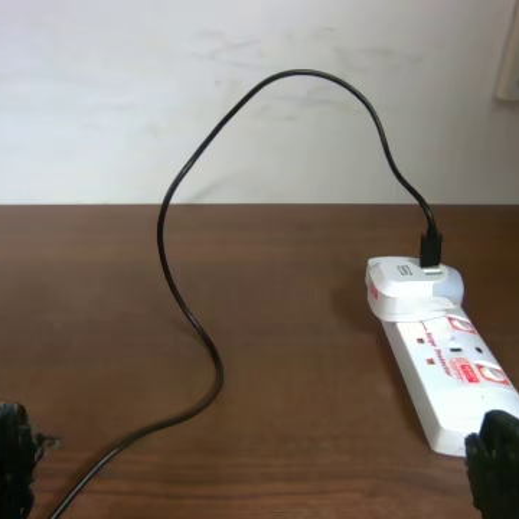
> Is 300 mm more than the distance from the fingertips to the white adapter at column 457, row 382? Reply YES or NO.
YES
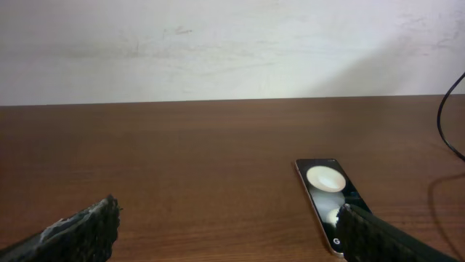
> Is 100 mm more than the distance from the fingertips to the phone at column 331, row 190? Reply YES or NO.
NO
